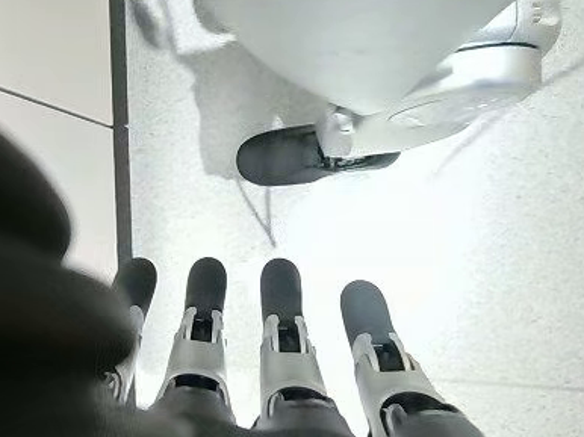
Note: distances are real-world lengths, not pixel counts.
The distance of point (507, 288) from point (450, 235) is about 8.6 cm.
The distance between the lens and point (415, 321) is 57.9 cm.
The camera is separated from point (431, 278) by 57.5 cm.
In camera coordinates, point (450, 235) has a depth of 57.3 cm.
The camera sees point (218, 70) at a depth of 58.9 cm.
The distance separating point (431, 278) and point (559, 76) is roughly 25.0 cm.
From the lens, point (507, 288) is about 56.5 cm away.
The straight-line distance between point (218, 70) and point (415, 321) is 39.8 cm.
